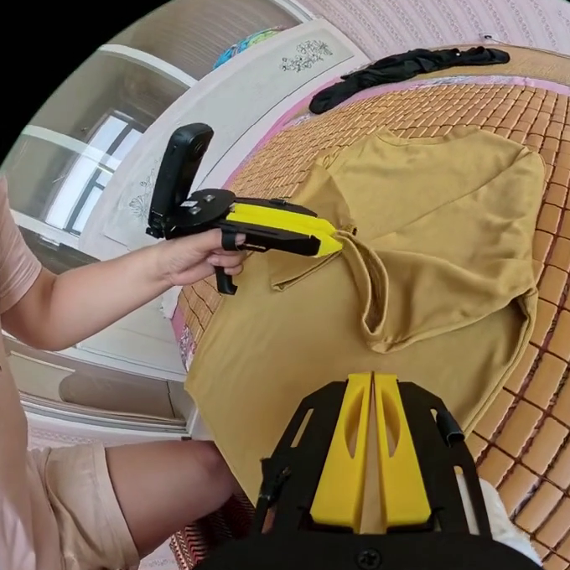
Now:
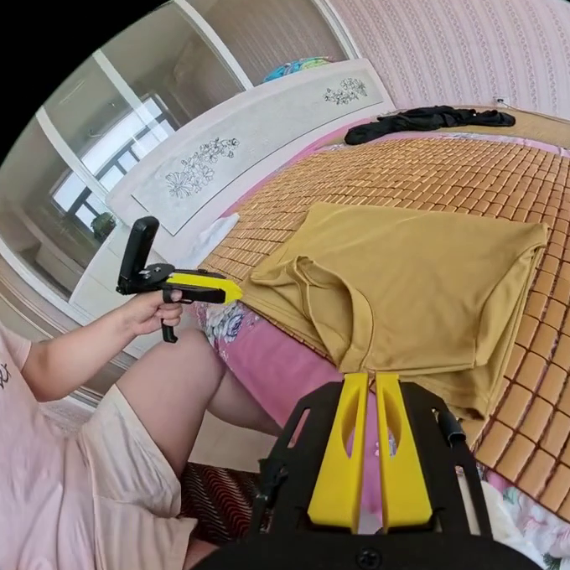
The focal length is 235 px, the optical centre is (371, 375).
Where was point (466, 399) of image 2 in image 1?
hidden
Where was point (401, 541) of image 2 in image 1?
on the gripper
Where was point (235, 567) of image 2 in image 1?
on the gripper
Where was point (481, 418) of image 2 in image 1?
hidden
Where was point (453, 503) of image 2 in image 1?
on the gripper
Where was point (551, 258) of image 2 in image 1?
out of view
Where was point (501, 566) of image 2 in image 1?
on the gripper
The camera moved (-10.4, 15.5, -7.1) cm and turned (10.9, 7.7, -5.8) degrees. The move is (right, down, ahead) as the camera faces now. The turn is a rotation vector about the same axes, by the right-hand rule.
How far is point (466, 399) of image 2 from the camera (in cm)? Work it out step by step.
In image 1: hidden, so can't triangulate
Estimated depth ≈ 20.5 cm
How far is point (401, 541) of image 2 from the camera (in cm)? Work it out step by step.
In image 1: it moves with the camera, so can't triangulate
Estimated depth ≈ 4.7 cm
